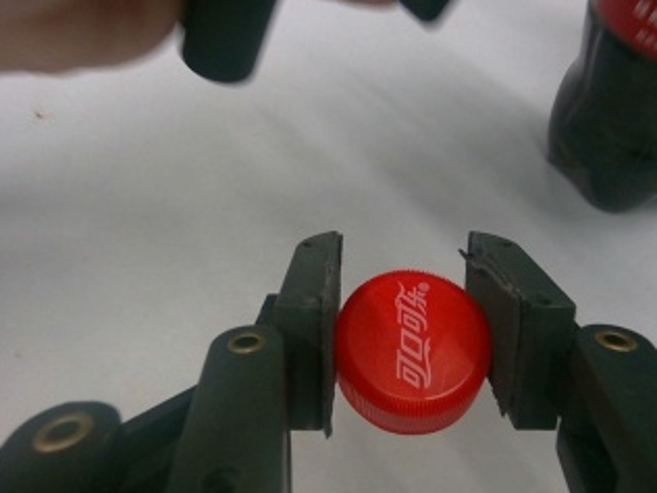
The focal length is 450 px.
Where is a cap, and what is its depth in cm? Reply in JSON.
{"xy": [414, 350], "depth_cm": 8.1}
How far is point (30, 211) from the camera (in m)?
0.197
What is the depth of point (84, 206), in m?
0.195
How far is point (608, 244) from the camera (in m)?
0.158
